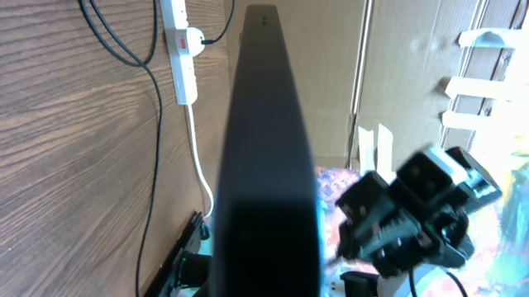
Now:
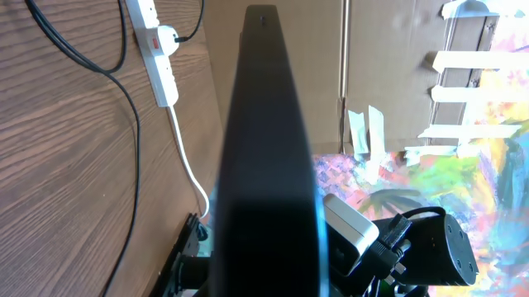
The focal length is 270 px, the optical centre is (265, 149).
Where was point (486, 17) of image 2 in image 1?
[502, 49]
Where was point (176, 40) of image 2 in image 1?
[202, 42]
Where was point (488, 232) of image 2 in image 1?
[490, 263]
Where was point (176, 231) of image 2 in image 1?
[180, 227]
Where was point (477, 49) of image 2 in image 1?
[491, 78]
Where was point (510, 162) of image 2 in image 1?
[516, 194]
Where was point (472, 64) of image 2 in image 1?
[484, 93]
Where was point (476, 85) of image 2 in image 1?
[487, 114]
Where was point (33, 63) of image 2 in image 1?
[75, 50]
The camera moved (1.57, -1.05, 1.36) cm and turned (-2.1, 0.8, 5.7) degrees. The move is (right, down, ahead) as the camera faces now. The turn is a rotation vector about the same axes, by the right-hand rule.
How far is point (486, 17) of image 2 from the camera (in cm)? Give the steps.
In image 1: (502, 49)
Lens distortion: small
With the camera's turn undone = (502, 49) rotated by (2.1, -0.8, -5.7) degrees = (488, 16)
Disparity in x = 488 - 486 = 2 px, too small to triangulate
Depth: about 75.0 cm
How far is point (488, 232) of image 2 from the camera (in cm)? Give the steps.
In image 1: (490, 263)
Lens distortion: small
With the camera's turn undone = (490, 263) rotated by (2.1, -0.8, -5.7) degrees = (490, 228)
Disparity in y = 228 - 232 = -4 px, too small to triangulate
Depth: about 108.4 cm
